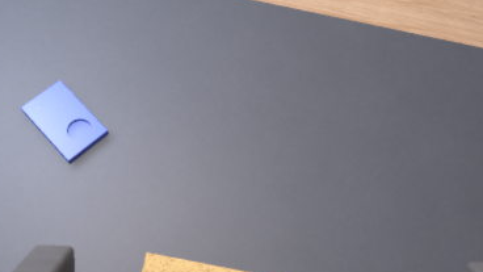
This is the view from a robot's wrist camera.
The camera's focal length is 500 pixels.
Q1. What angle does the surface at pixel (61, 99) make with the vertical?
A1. 90°

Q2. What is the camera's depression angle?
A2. 65°

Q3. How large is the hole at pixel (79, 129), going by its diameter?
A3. 2 cm

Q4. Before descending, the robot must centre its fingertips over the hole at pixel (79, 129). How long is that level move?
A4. 20 cm

